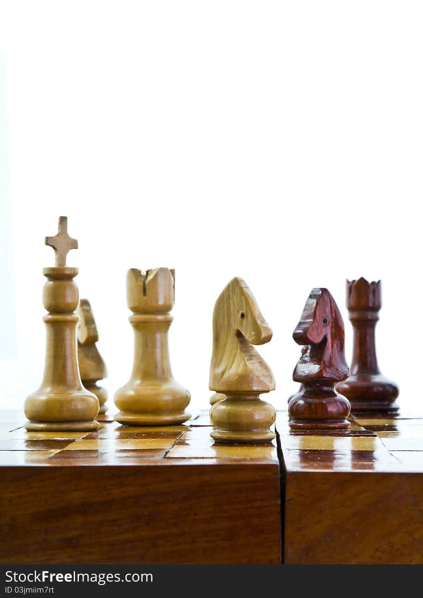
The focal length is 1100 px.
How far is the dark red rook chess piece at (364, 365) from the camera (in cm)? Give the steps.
Edge pixels: (363, 277), (362, 414)
Physical span ≈ 6.2 cm
Span in pixels = √((363 - 362)² + (414 - 277)²) = 137 px
Depth = focal length × physical span / span in pixels = 1100 × 6.2 / 137 = 49.8 cm
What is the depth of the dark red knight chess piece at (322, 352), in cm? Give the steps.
Edge pixels: (316, 288), (319, 431)
Physical span ≈ 5.6 cm
Span in pixels = √((319 - 316)² + (431 - 288)²) = 143 px
Depth = focal length × physical span / span in pixels = 1100 × 5.6 / 143 = 43.1 cm
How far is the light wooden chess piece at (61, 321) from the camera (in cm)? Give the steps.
Edge pixels: (62, 215), (61, 432)
Physical span ≈ 8.7 cm
Span in pixels = √((62 - 61)² + (432 - 215)²) = 217 px
Depth = focal length × physical span / span in pixels = 1100 × 8.7 / 217 = 44.1 cm
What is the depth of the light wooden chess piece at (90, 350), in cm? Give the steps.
Edge pixels: (81, 299), (100, 415)
Physical span ≈ 5.3 cm
Span in pixels = √((100 - 81)² + (415 - 299)²) = 118 px
Depth = focal length × physical span / span in pixels = 1100 × 5.3 / 118 = 49.4 cm
